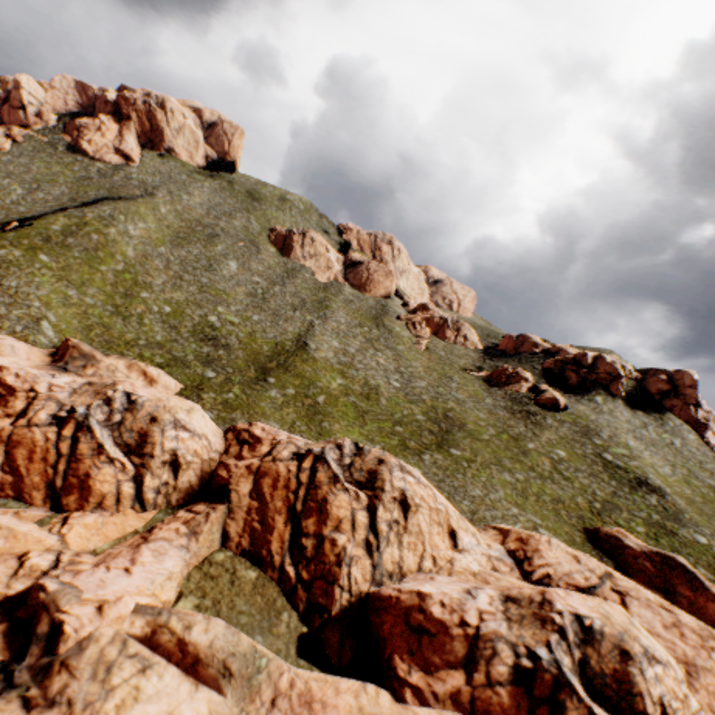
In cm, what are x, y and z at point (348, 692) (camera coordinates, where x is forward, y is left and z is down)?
(2249, 48, 1593)

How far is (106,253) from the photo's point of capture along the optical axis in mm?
62036

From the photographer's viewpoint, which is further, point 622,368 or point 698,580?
point 622,368

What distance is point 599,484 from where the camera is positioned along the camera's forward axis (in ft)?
177

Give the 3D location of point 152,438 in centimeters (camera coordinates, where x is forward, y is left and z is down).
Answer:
(3208, 1394, 550)

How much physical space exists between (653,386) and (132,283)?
73.9 m

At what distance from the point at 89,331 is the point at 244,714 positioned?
4163 cm

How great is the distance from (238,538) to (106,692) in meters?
13.1

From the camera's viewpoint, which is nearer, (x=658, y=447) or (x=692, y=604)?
(x=692, y=604)

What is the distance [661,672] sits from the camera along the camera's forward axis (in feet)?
87.3

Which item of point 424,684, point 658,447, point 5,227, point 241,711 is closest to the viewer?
point 241,711

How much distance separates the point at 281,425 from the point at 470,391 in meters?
32.3

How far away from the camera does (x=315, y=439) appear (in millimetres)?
46296

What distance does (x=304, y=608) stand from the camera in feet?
89.9

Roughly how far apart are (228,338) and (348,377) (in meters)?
15.3

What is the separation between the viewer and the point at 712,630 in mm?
33666

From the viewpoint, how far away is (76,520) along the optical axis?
2795 centimetres

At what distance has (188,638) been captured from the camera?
21373 millimetres

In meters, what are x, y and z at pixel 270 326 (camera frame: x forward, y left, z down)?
(66.13, 11.89, -4.00)

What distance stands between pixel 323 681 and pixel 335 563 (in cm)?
687

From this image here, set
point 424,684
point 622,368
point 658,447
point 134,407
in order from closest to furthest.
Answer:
point 424,684, point 134,407, point 658,447, point 622,368

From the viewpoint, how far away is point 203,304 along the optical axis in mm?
64942

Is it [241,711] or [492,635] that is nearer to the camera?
[241,711]
